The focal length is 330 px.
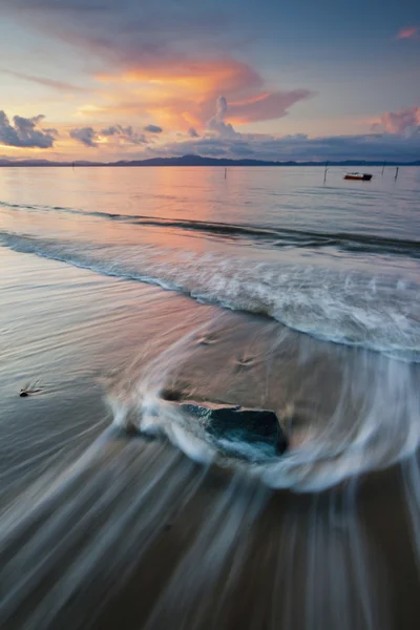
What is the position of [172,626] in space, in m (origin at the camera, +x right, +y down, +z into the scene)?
(-0.20, 1.65, 1.76)

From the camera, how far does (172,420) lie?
3.28 meters

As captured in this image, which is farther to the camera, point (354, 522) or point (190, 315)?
point (190, 315)

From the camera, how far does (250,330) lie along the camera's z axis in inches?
219

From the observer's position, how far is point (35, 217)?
66.9 feet

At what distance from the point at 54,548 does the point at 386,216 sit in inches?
968

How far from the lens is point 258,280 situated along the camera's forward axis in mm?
8438

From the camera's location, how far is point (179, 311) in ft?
21.0

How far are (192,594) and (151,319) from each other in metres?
4.40

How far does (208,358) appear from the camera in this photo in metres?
4.58

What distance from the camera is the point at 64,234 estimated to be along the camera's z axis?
15039 millimetres

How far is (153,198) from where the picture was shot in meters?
33.9

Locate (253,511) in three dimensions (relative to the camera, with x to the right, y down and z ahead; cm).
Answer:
(31, 142, 238)

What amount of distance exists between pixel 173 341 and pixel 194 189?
48.0m

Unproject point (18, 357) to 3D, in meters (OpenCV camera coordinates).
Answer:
(-2.57, 0.57, 4.44)

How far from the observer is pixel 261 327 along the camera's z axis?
5719 millimetres

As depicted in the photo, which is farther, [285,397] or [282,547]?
[285,397]

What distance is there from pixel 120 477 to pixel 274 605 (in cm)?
140

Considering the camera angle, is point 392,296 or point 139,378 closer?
point 139,378

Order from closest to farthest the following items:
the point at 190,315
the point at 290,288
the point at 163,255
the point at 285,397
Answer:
the point at 285,397
the point at 190,315
the point at 290,288
the point at 163,255

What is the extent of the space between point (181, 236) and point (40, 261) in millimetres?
6763

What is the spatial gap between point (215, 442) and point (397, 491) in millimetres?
1470

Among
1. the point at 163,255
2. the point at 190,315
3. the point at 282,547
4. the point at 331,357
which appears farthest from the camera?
the point at 163,255
